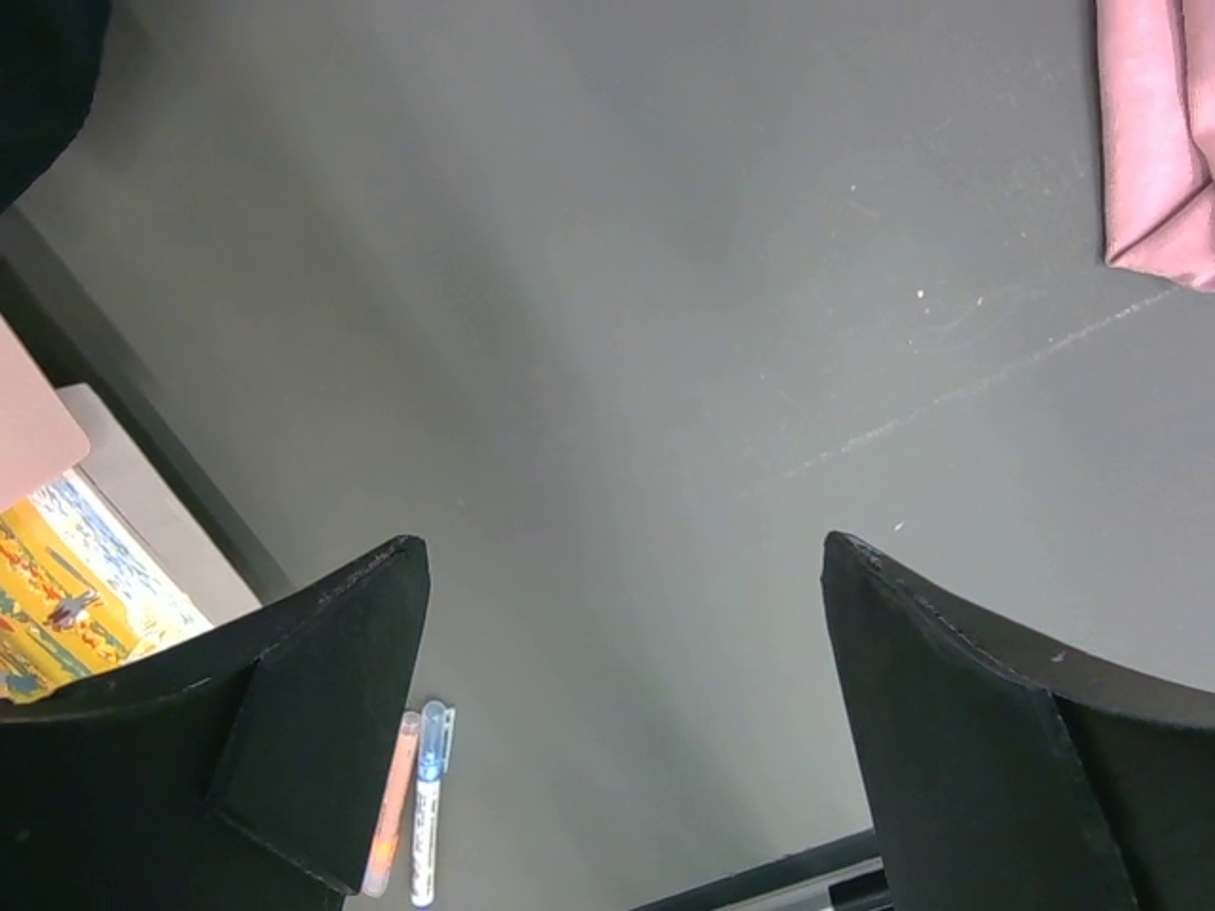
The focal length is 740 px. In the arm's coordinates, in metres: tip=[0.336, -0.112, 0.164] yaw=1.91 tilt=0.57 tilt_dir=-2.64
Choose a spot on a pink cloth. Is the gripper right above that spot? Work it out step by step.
Pink cloth: at (1153, 42)
Spot straight below the gripper: (665, 390)
Gap right in the image ≈ 0.151 m
Gap up in the image ≈ 0.115 m
Image right, in the arm's axes = (cos(yaw), sin(yaw)) = (cos(1.91), sin(1.91)) = (-0.333, 0.943)
Image up, in the arm's axes = (-sin(yaw), cos(yaw)) = (-0.943, -0.333)
Move = gap right × image right + gap up × image up = 0.151 × (-0.333, 0.943) + 0.115 × (-0.943, -0.333) = (-0.159, 0.104) m
Goal = tip + move = (0.336, -0.112) + (-0.159, 0.104) = (0.177, -0.008) m
Distance to move = √((-0.159)² + 0.104²) = 0.190 m
Lined up (within 0.02 m)? 0.190 ≥ 0.02, so no
